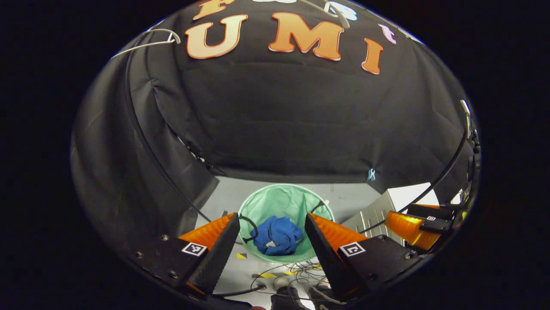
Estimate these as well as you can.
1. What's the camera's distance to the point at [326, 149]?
About 87.5 cm
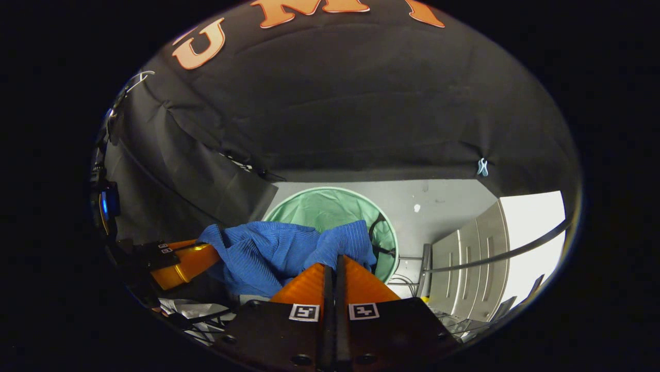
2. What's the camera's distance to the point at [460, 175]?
About 87.1 cm
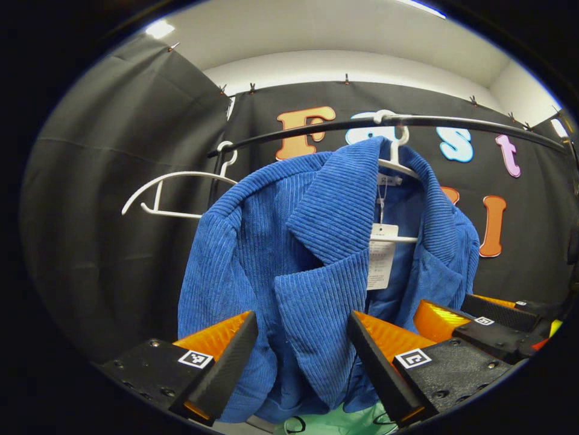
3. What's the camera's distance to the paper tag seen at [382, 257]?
About 21.5 cm
